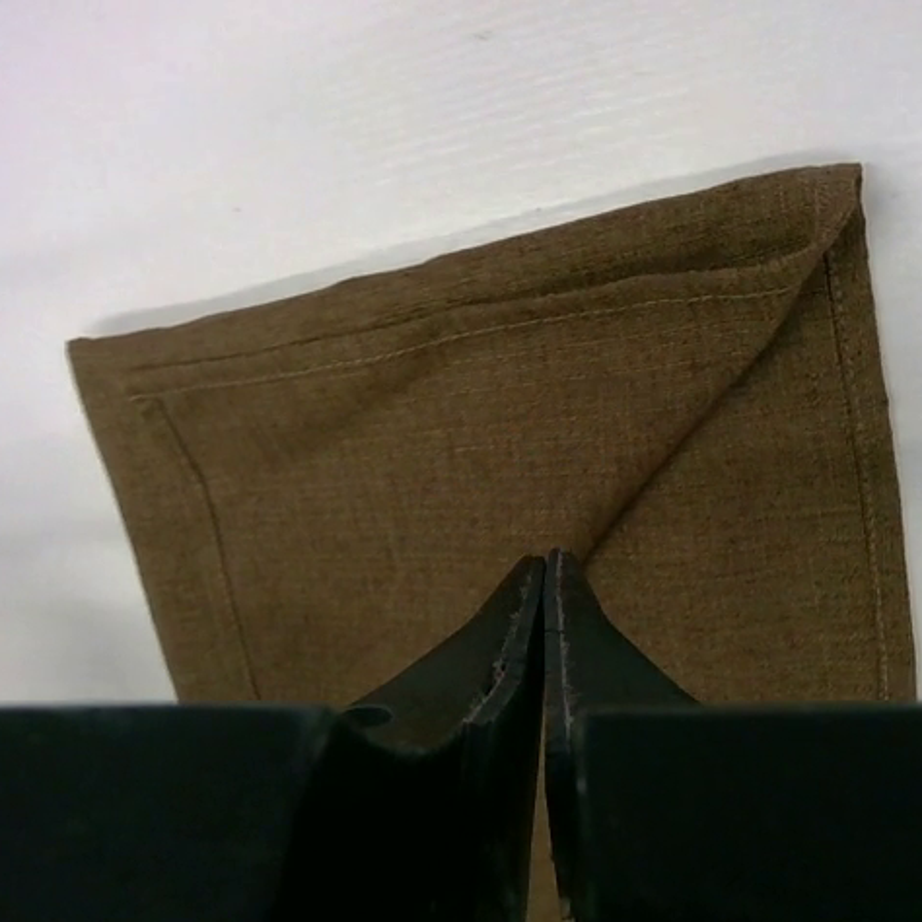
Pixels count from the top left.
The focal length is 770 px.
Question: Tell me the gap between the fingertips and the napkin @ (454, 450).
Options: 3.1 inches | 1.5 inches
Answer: 3.1 inches

